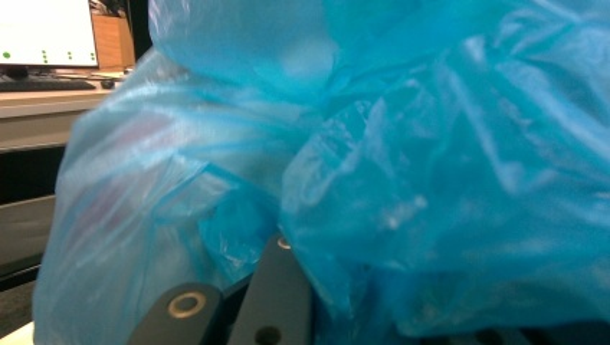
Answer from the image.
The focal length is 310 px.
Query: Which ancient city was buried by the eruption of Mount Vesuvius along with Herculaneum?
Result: Pompeii
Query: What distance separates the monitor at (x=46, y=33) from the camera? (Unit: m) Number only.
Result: 1.54
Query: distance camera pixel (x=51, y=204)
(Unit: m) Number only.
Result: 1.14
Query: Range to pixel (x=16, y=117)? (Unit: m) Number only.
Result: 1.26
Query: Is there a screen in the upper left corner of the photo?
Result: Yes, there is.
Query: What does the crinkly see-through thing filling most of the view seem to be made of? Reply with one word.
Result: Plastic
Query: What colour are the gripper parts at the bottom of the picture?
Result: Dark grey
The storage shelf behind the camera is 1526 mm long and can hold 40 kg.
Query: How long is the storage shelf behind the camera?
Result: The storage shelf is 1526 mm long.
